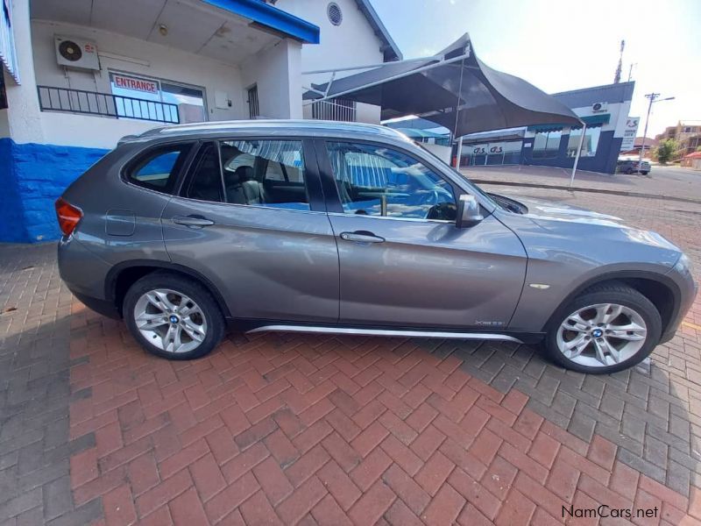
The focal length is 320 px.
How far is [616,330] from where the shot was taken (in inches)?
92.8

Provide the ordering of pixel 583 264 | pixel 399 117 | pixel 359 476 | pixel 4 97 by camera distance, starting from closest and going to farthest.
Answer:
pixel 359 476 < pixel 583 264 < pixel 4 97 < pixel 399 117

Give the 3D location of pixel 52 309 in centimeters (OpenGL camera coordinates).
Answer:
(-309, -49, -336)

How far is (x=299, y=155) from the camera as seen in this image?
7.48 ft

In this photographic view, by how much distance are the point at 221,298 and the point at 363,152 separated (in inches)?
58.3

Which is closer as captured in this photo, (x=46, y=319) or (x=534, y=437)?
(x=534, y=437)

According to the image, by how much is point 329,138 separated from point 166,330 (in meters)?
1.95

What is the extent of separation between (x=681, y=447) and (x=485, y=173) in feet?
81.9

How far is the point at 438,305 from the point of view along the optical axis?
2.29 m

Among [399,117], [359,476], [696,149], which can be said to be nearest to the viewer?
[359,476]

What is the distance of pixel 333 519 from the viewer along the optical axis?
1.53 meters

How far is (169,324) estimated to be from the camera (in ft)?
8.29

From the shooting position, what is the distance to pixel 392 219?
2.19m

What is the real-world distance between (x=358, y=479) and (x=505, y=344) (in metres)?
1.76

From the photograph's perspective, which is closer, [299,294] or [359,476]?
[359,476]

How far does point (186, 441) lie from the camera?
190cm

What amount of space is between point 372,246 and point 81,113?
7.56 m

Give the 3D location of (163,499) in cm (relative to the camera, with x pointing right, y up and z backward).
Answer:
(-92, -116, -159)

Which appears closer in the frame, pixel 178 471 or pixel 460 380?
pixel 178 471

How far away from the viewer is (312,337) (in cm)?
286

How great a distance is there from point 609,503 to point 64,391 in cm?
338

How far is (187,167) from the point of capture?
2.30 meters

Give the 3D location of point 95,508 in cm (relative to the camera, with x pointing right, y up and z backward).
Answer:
(-122, -117, -155)
